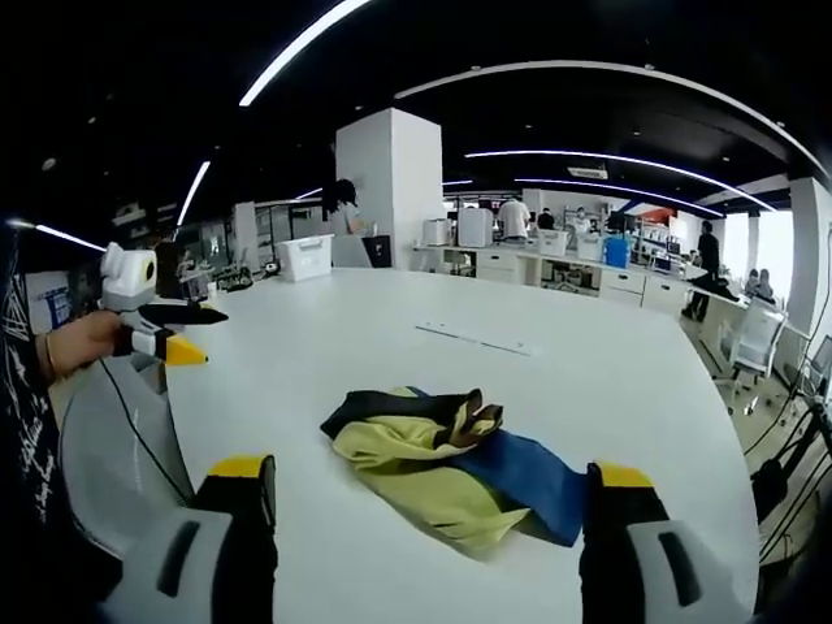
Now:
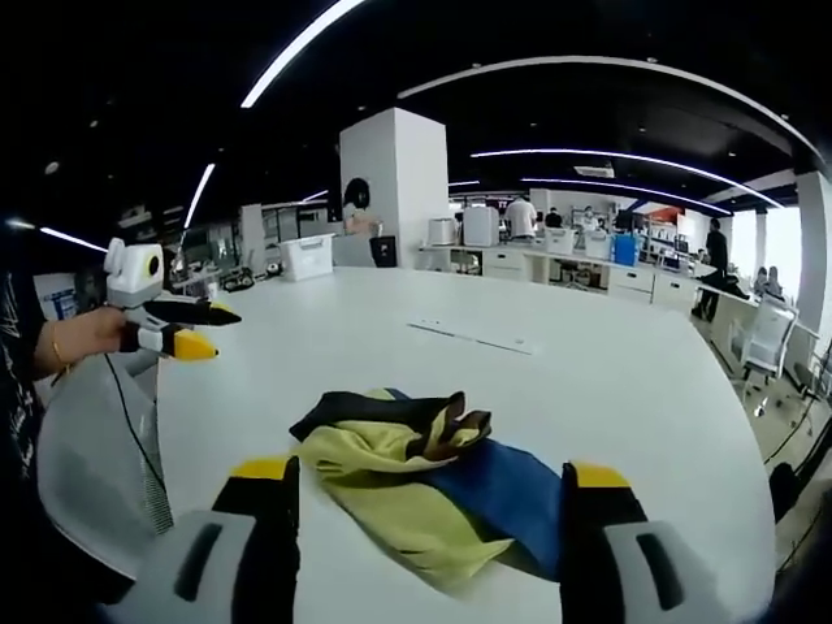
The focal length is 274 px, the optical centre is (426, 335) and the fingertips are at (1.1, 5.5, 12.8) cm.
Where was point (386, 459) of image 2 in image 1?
[419, 448]
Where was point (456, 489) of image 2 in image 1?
[479, 470]
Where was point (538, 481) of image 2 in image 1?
[546, 464]
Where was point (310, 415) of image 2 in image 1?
[337, 413]
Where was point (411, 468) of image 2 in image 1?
[440, 455]
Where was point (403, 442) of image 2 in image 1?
[431, 433]
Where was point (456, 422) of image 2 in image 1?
[474, 415]
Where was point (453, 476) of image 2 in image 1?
[474, 459]
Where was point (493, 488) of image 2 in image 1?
[508, 468]
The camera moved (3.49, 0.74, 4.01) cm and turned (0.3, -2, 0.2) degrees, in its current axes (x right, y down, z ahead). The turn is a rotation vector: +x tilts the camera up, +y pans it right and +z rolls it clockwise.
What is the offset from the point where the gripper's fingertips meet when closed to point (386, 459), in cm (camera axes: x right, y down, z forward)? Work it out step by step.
Match in image 1: (419, 448)
Lens distortion: small
Corrected for the turn = (419, 448) rotated by (-0.3, 2, -0.2) degrees = (429, 450)
Shift in x = 429 - 386 = 43 px
Pixels from centre = 429 - 426 = 3 px
Depth = (focal length * move right - pixels from centre * move ahead) / shift = (274 * 3.49 - 3 * 4.01) / 43 = (956.26 - 12.03) / 43 = 944.23 / 43 = 22.0 cm
Right of the camera ≈ -3.5 cm
Down from the camera ≈ 10.8 cm
Offset = (right, down, depth) - fingertips = (-3.5, 10.8, 22.0) - (1.1, 5.5, 12.8) = (-4.6, 5.3, 9.2) cm
Between the fingers? no
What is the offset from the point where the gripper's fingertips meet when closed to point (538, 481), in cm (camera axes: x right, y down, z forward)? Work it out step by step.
Match in image 1: (546, 464)
Lens distortion: too large to triangulate
Estimated depth ≈ 20.4 cm
Right of the camera ≈ 9.9 cm
Down from the camera ≈ 13.0 cm
Offset = (right, down, depth) - fingertips = (9.9, 13.0, 20.4) - (1.1, 5.5, 12.8) = (8.8, 7.5, 7.6) cm
Between the fingers? no
